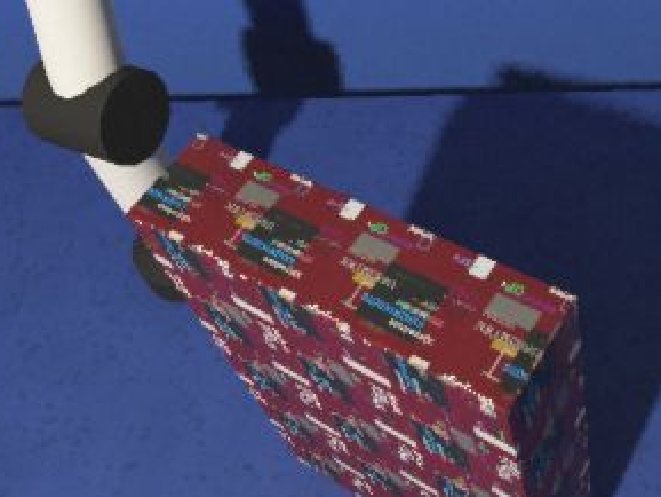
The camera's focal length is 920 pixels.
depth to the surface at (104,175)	66.1 cm
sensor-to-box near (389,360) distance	36.1 cm
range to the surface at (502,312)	35.1 cm
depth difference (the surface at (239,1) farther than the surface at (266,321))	44.8 cm
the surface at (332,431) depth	52.5 cm
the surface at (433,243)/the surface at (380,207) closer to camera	The surface at (433,243)
